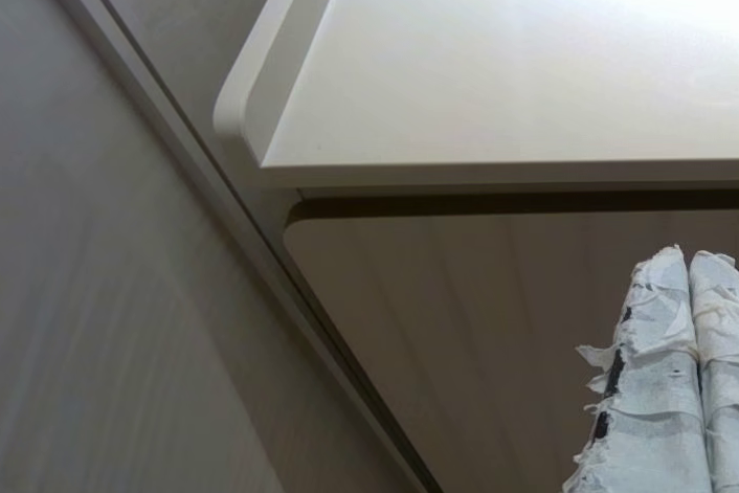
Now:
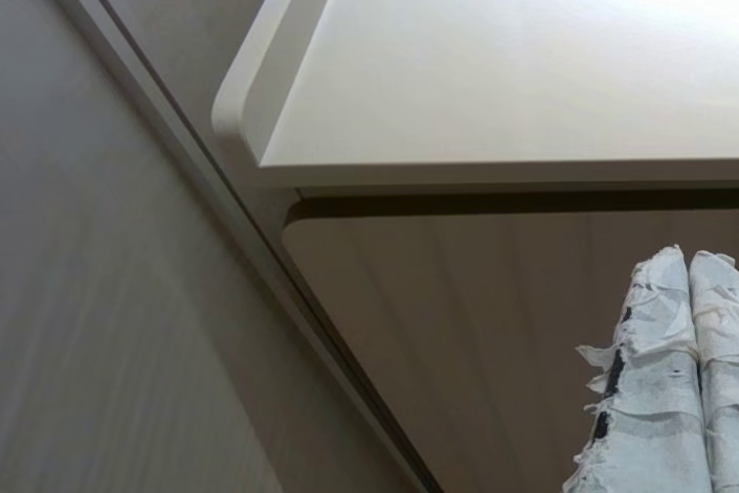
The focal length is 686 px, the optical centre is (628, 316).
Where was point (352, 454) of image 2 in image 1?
[352, 455]
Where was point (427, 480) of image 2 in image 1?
[427, 481]
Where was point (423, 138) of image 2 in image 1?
[424, 139]
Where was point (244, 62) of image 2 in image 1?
[246, 63]
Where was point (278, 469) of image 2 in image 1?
[279, 469]
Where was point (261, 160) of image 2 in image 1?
[262, 161]
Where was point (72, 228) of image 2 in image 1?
[75, 228]
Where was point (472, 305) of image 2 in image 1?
[472, 305]
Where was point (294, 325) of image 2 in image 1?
[295, 325]
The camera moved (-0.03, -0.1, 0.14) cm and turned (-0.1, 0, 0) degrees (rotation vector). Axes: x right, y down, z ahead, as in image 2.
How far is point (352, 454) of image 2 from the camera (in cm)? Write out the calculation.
Same point in image 1: (352, 455)
Lens distortion: small
Without the rotation = (352, 455) rotated by (0.1, 0, 0) degrees = (352, 454)
Parallax in x = 352 − 352 = 0 px, too small to triangulate
Depth ≈ 63.9 cm
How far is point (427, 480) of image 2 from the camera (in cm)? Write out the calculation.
Same point in image 1: (427, 481)
Lens distortion: small
Without the rotation = (427, 481) rotated by (0.1, 0, 0) degrees = (427, 480)
Parallax in x = 427 − 427 = 0 px, too small to triangulate
Depth ≈ 81.2 cm
